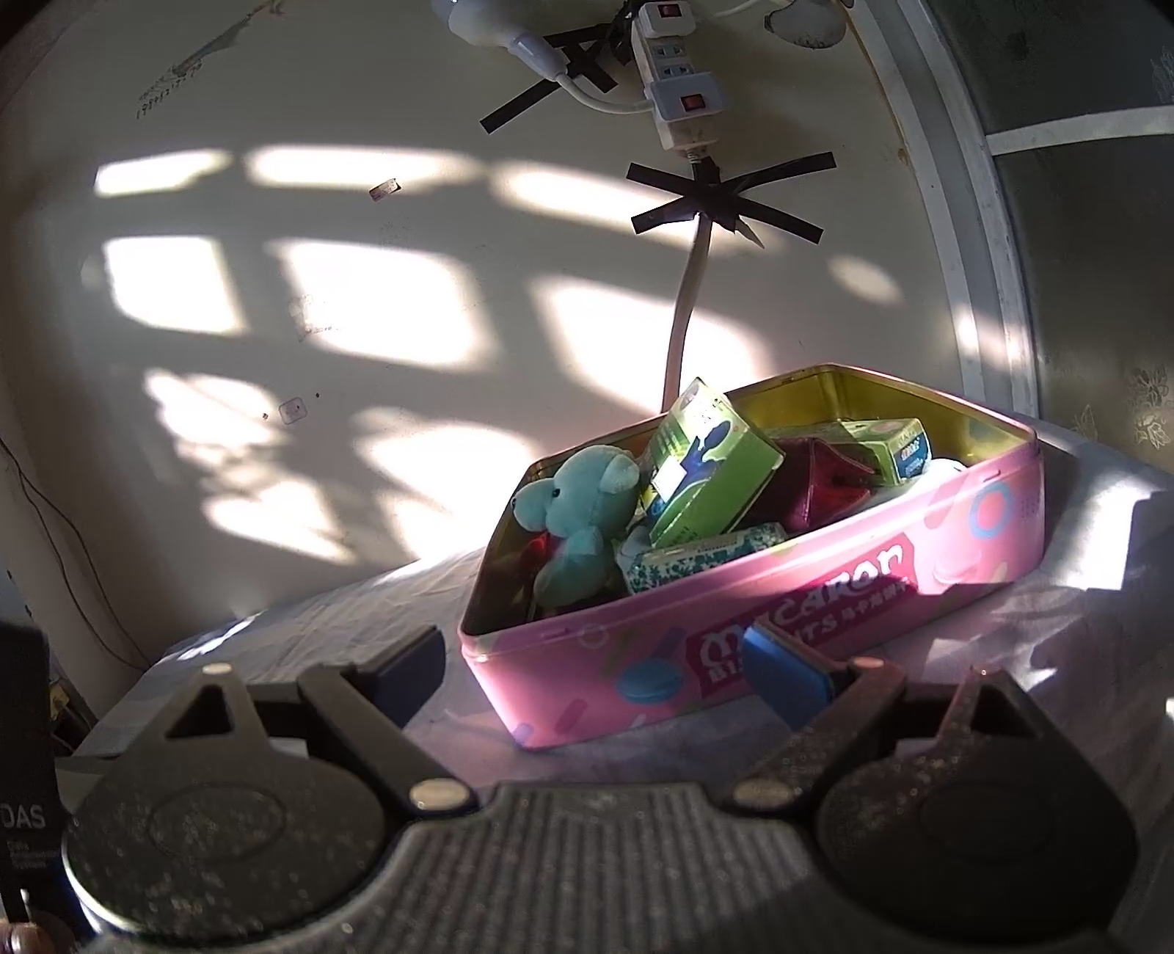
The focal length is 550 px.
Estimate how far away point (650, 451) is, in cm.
36.0
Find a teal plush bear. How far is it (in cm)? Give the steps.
Position in the image: (585, 505)
Edges: (568, 458), (600, 587)
Span in the image = √((600 − 568)² + (587 − 458)²) = 133 px
Physical span ≈ 8.4 cm
Distance = focal length × physical span ÷ span in the image = 550 × 8.4 ÷ 133 = 34.7 cm
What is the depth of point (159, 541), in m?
0.58
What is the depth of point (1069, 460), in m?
0.27
